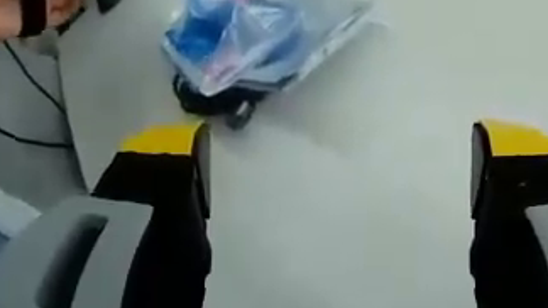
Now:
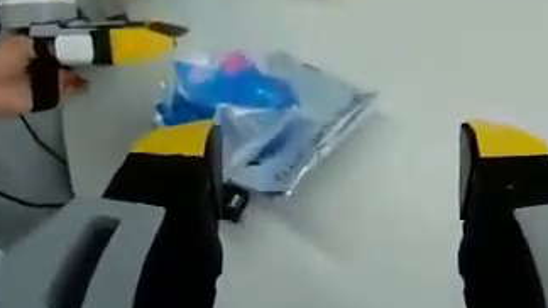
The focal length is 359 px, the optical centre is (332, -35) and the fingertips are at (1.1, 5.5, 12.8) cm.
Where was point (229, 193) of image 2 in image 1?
[237, 100]
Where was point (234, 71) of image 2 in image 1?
[242, 0]
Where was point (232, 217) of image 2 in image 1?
[239, 125]
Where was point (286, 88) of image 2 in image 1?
[290, 10]
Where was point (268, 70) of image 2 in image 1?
out of view
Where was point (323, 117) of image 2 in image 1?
[326, 27]
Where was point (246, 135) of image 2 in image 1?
[258, 34]
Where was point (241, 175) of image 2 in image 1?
[251, 74]
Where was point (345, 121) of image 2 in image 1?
[348, 22]
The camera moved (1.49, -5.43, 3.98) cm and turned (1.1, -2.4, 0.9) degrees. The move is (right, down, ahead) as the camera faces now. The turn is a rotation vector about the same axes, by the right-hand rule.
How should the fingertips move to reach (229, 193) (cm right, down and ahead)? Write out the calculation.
Same point in image 1: (237, 100)
Lens distortion: too large to triangulate
Estimated depth: about 21.5 cm
Right of the camera: about -7.5 cm
Down from the camera: about 16.7 cm
From the fingertips = (right, down, depth) - fingertips = (-7.5, 16.7, 21.5) - (1.1, 5.5, 12.8) = (-8.6, 11.2, 8.7) cm
Between the fingers? no
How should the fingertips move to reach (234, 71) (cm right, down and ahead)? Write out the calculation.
Same point in image 1: (242, 0)
Lens distortion: too large to triangulate
Estimated depth: about 30.5 cm
Right of the camera: about -8.9 cm
Down from the camera: about 9.6 cm
From the fingertips = (right, down, depth) - fingertips = (-8.9, 9.6, 30.5) - (1.1, 5.5, 12.8) = (-10.0, 4.1, 17.7) cm
Between the fingers? no
